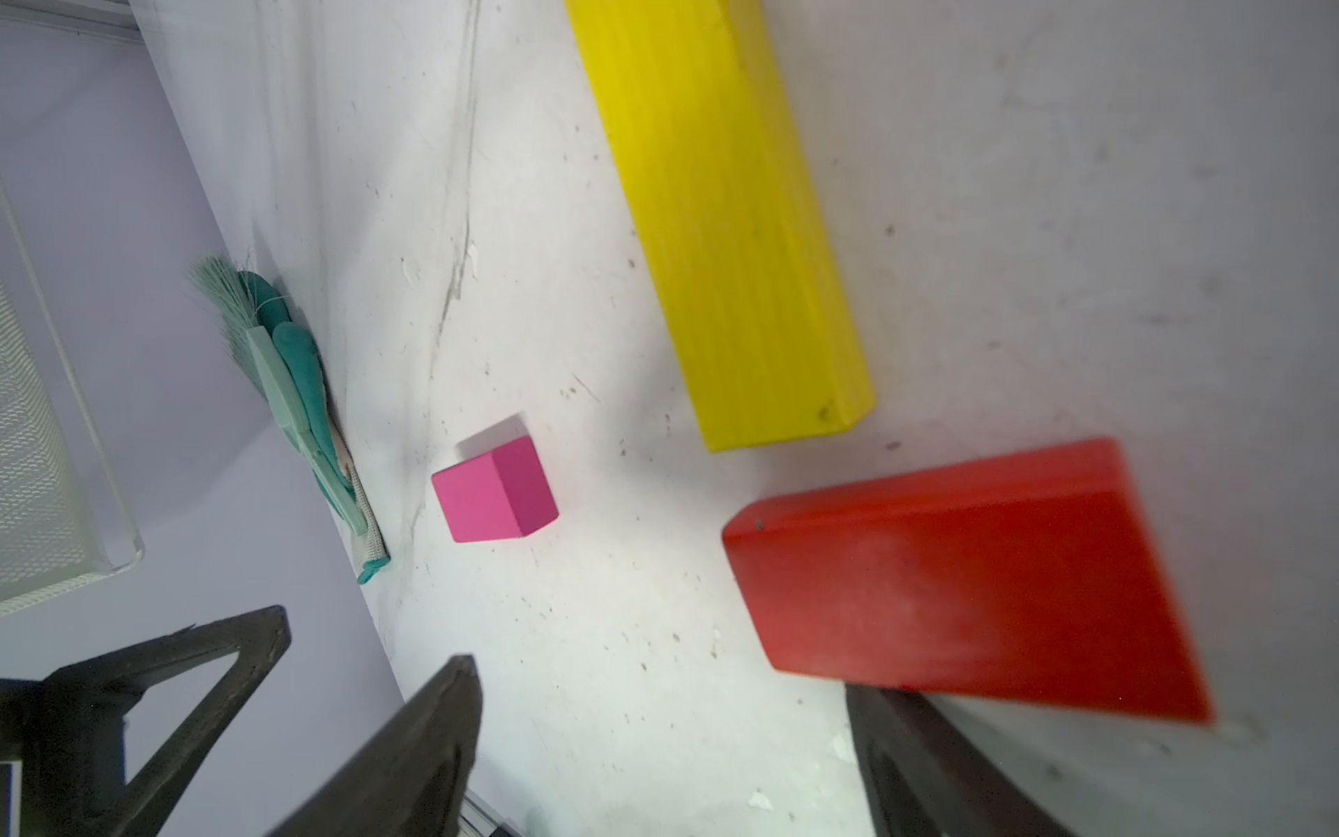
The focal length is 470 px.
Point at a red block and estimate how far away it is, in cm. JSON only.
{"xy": [964, 573], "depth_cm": 6.5}
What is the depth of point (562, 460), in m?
0.150
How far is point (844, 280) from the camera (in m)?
0.079
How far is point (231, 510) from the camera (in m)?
0.433
